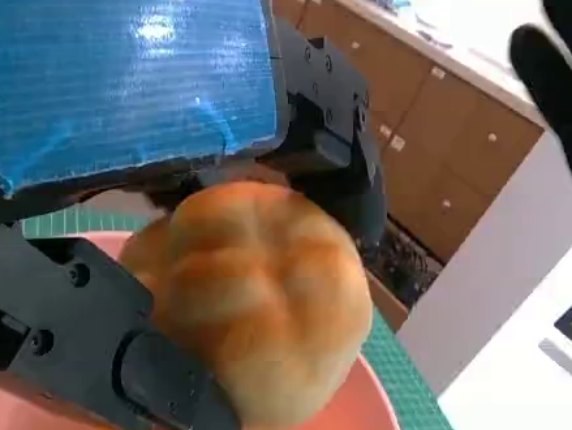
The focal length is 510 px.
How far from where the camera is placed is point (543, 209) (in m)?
0.85

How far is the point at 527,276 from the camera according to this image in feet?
2.87

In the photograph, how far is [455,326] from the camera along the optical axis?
975mm

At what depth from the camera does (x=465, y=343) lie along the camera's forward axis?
95.6 centimetres

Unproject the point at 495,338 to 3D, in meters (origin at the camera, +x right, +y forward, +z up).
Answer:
(0.379, 0.914, -0.223)

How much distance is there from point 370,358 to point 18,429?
27.0cm

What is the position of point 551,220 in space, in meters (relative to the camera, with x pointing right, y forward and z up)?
(0.439, 0.844, -0.010)

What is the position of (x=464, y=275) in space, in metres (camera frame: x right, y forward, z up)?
(0.337, 0.964, -0.115)

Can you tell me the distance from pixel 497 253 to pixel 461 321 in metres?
0.15

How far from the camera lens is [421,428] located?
369 mm

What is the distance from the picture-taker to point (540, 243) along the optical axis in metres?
0.86

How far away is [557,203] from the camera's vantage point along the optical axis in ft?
2.75

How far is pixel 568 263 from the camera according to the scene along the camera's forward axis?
85.3cm

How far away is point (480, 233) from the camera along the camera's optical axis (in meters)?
0.94

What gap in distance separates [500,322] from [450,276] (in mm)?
127
